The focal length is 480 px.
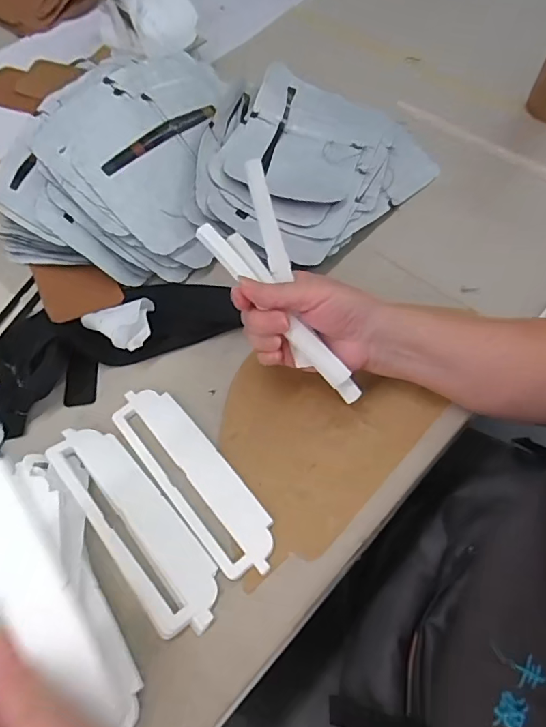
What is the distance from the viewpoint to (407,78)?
661 millimetres

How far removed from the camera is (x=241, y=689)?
12.40 inches

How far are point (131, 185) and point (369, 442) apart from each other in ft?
1.049

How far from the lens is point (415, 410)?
40.3 centimetres

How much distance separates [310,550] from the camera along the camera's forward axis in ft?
1.163

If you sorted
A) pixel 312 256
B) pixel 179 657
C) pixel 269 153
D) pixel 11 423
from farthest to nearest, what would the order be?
1. pixel 269 153
2. pixel 312 256
3. pixel 11 423
4. pixel 179 657

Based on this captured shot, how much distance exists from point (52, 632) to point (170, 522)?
5.01 inches

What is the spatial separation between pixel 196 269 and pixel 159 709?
36.5 cm

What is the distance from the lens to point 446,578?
0.504 m

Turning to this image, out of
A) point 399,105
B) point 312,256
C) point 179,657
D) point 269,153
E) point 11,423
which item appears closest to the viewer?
point 179,657

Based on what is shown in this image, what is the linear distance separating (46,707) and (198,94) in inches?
21.12

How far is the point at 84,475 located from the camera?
0.386 metres

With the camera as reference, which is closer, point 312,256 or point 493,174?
point 312,256

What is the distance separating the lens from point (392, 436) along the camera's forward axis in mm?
392

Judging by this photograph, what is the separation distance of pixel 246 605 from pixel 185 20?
61.6 centimetres

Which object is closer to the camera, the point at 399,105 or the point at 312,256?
the point at 312,256

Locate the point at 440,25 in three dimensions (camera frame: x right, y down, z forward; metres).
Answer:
(0.265, -0.528, 0.769)

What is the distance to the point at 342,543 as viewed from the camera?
0.355m

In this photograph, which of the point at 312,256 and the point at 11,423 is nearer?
the point at 11,423

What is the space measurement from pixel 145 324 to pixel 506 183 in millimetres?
415

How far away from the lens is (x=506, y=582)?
271 mm

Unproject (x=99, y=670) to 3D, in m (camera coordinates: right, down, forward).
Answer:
(-0.089, 0.158, 0.243)

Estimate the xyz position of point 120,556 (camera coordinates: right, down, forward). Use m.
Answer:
(-0.109, 0.141, 0.346)
